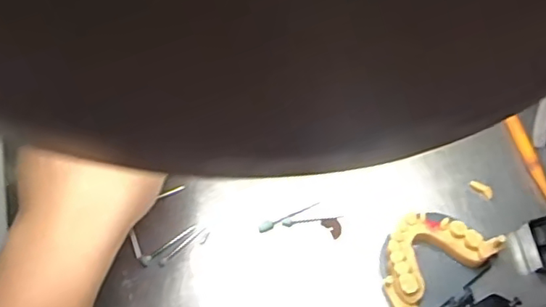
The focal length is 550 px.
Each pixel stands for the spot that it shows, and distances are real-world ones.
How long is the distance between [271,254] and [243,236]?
0.073ft

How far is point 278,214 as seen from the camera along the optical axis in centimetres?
37.7

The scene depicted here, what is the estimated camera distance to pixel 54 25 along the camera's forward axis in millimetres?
104

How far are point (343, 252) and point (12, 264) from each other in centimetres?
19.8

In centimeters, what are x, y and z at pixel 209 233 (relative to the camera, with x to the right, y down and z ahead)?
(-4.2, 5.5, 37.5)

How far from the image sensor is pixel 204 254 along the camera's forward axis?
371 mm

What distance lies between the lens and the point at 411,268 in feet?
1.078

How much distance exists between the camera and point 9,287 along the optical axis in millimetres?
254

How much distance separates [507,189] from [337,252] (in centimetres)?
12.9

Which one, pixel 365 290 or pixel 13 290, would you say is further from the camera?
pixel 365 290

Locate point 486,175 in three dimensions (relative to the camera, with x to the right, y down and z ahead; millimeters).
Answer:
(151, 16, 378)

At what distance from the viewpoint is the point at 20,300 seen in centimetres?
25.3

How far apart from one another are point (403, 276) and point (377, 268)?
3.2 cm

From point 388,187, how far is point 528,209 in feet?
0.324

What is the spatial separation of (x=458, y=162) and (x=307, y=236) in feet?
0.393

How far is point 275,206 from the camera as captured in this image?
378 millimetres

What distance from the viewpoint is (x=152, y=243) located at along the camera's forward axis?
14.80 inches

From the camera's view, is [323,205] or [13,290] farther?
[323,205]

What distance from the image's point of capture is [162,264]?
0.370 meters

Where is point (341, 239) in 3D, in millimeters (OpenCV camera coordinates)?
(47, 59, 367)
